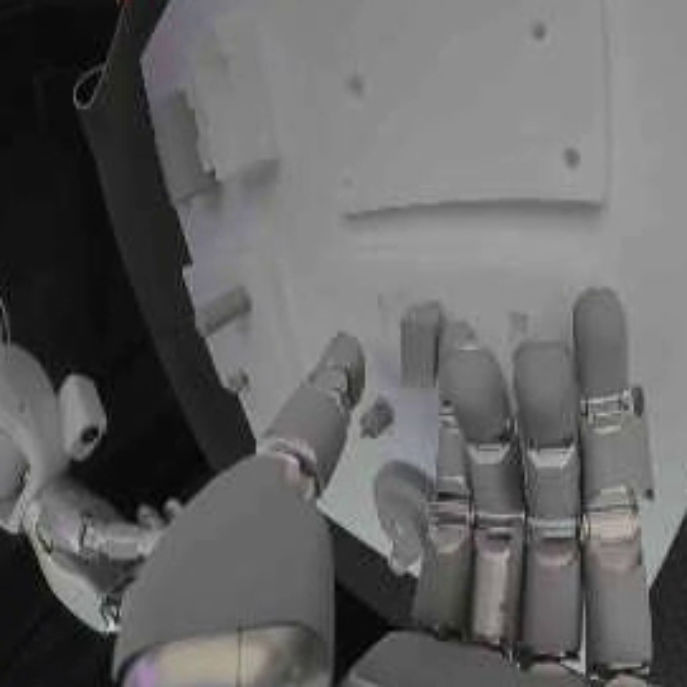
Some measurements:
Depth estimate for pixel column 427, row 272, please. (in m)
0.134 meters.
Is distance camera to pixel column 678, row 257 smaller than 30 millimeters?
No.
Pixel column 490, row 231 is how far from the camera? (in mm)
114 millimeters.
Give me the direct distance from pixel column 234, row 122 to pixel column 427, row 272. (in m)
0.118 meters.
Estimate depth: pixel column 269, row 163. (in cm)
18.2 centimeters.
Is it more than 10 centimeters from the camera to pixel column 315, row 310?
Yes.
